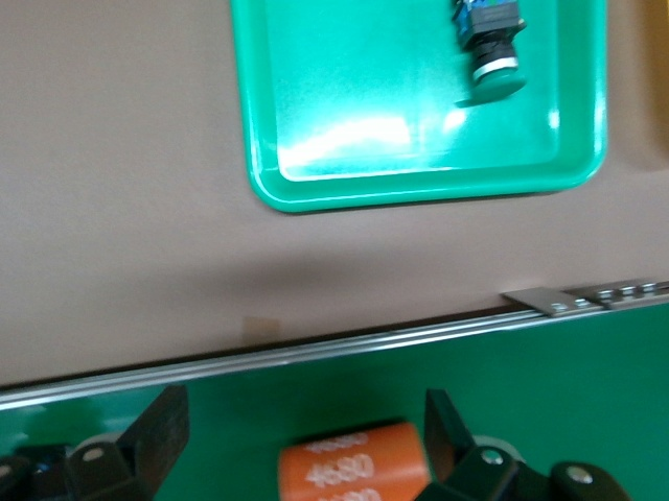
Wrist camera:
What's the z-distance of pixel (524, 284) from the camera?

about 0.32 m

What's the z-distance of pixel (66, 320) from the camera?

about 0.31 m

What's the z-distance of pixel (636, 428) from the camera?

about 0.26 m

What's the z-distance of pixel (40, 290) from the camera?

about 0.30 m

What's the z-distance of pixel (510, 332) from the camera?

about 0.25 m

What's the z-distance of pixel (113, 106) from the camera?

about 0.29 m

